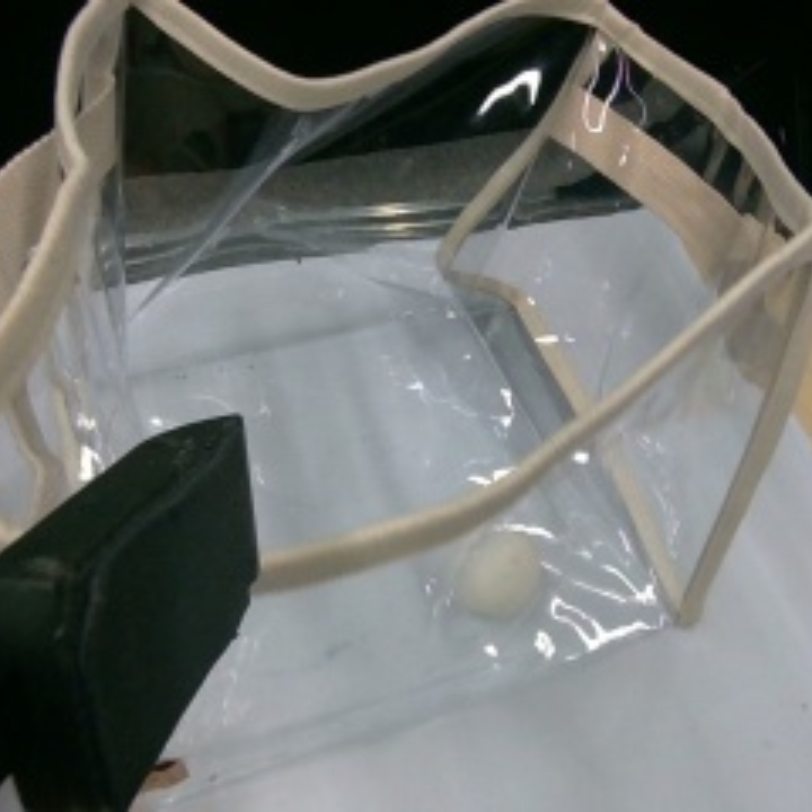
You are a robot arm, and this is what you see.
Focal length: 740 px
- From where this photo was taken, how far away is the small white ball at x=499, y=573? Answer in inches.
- 13.5 inches.
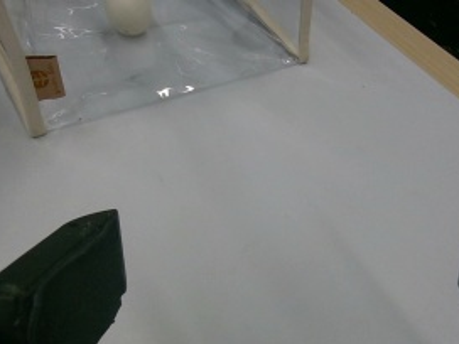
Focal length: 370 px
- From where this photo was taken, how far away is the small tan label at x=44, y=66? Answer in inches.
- 9.0 inches.
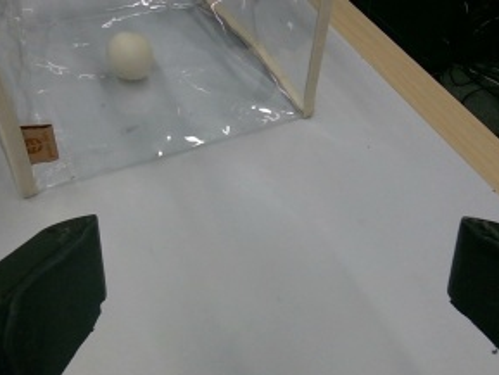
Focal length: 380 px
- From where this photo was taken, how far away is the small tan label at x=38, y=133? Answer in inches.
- 8.9 inches.
